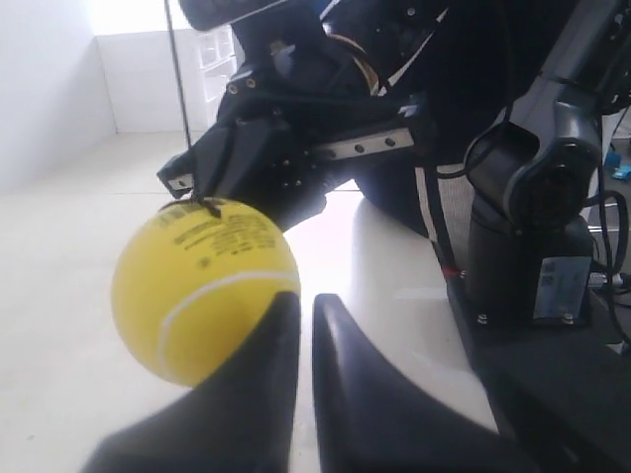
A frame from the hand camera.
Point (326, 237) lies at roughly 65 cm from the camera.
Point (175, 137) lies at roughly 115 cm from the camera.
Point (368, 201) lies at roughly 75 cm from the camera.
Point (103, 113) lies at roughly 118 cm from the camera.
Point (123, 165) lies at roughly 98 cm from the camera.
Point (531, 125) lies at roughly 38 cm from the camera.
